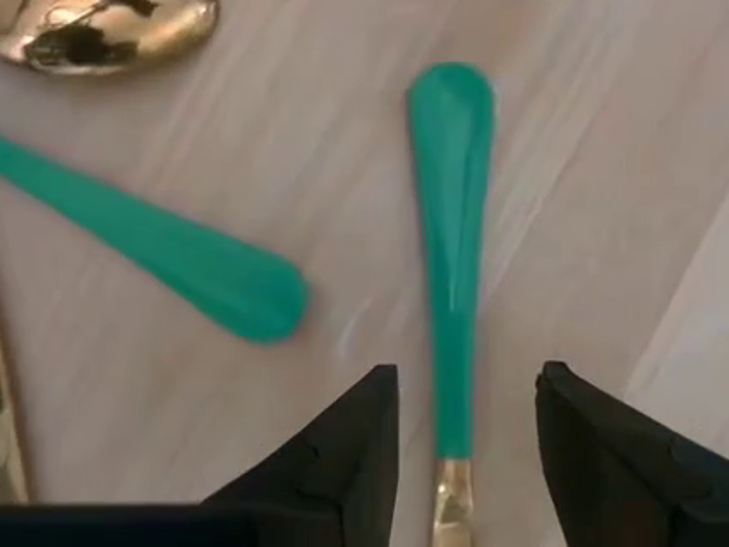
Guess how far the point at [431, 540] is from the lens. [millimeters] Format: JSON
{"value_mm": 138}

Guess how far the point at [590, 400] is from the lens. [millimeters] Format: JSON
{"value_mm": 84}

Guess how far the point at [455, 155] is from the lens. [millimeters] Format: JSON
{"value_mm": 136}

